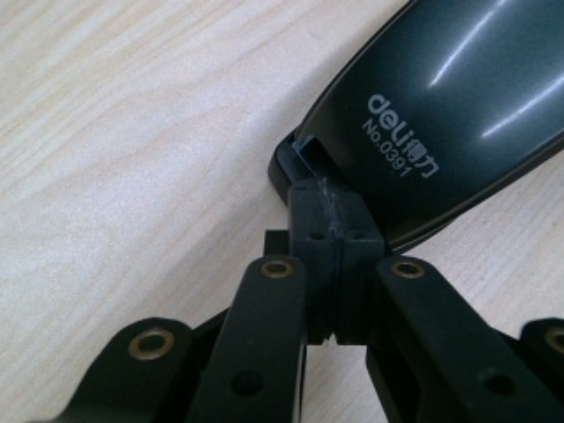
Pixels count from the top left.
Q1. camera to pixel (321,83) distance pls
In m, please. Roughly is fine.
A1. Somewhere near 0.13 metres.

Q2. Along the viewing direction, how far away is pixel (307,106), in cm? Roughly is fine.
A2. Around 13 centimetres.

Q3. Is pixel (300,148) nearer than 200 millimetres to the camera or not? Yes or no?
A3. Yes

